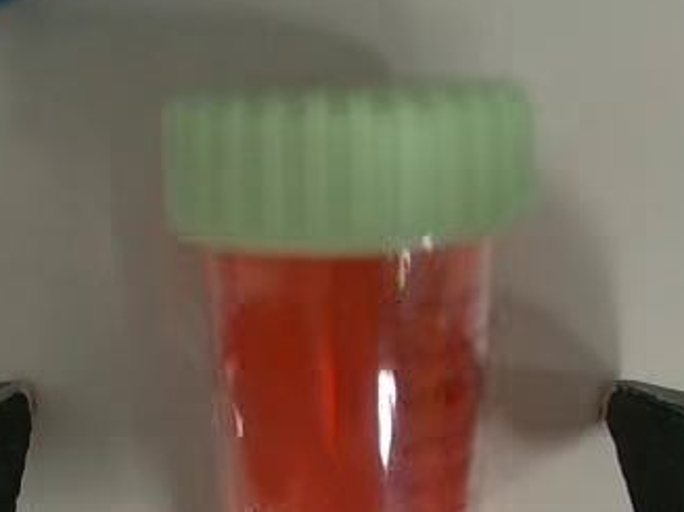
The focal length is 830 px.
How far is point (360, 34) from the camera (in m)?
0.087
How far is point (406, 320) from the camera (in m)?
0.079
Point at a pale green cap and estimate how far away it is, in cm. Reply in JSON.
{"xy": [377, 170], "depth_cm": 7.3}
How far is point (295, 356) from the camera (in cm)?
8.0
